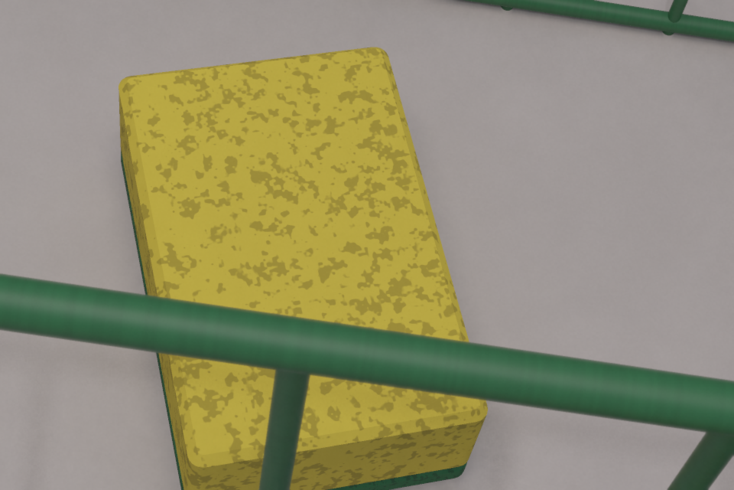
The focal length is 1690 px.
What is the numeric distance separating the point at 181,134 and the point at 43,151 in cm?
5.2

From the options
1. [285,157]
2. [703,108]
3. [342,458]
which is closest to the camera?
[342,458]

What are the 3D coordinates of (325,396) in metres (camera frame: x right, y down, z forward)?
(-0.009, 0.032, 0.362)

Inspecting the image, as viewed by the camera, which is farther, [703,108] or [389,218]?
[703,108]

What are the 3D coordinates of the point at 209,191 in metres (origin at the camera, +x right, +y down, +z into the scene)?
(-0.036, -0.012, 0.385)

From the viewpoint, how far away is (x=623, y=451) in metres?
0.402

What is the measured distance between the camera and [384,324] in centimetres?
37.3

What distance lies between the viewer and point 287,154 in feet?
1.287

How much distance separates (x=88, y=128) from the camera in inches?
16.98

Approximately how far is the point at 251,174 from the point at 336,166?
0.78 inches

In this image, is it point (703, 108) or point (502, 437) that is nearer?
point (502, 437)

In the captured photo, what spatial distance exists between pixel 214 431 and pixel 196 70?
9.3cm

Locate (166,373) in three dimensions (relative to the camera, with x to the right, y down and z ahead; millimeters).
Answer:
(-45, 29, 379)

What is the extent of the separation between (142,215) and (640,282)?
0.420 ft

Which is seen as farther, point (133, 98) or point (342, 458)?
point (133, 98)

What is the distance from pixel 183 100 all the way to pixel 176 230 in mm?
35

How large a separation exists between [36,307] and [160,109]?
0.768 ft

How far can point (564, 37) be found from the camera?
46.3 centimetres

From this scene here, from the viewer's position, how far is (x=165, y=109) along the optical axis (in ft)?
1.296

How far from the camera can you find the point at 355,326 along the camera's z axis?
0.168 metres

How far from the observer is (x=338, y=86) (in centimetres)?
40.3

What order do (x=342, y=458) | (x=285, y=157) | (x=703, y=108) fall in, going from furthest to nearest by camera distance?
(x=703, y=108)
(x=285, y=157)
(x=342, y=458)

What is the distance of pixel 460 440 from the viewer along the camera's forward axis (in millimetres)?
373
